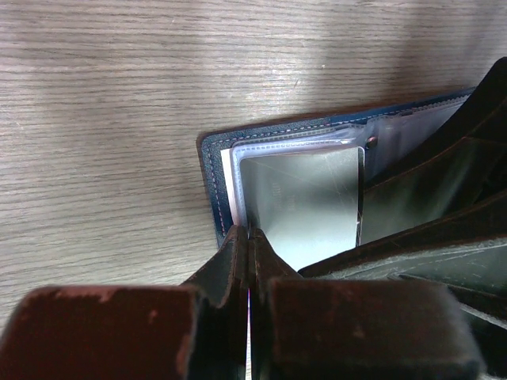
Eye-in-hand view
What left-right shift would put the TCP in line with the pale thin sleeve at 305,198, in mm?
The lateral move that lines the hand up with the pale thin sleeve at 305,198 is 28 mm to the right.

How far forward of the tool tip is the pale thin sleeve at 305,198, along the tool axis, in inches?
The gripper's remaining advance to be level with the pale thin sleeve at 305,198 is 0.4 in.

